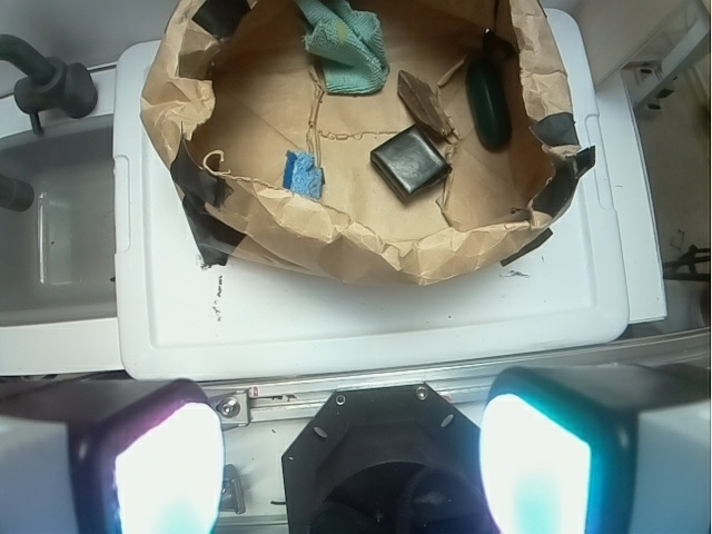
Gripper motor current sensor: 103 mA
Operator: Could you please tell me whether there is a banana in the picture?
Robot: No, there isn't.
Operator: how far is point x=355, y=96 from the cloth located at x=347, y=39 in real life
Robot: About 1.8 inches
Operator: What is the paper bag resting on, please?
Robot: A white plastic lid or board
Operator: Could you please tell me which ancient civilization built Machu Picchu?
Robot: The Inca
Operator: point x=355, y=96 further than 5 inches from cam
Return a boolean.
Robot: True
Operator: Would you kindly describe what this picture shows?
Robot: An open brown paper bag holding a green cloth, a small blue item, a black square object and a dark green rounded object sits on a white surface beside a sink, with parts of a gripper in the foreground.
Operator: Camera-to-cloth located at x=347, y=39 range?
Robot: About 11.5 inches
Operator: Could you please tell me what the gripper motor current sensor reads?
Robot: The gripper motor current sensor reads 103 mA.
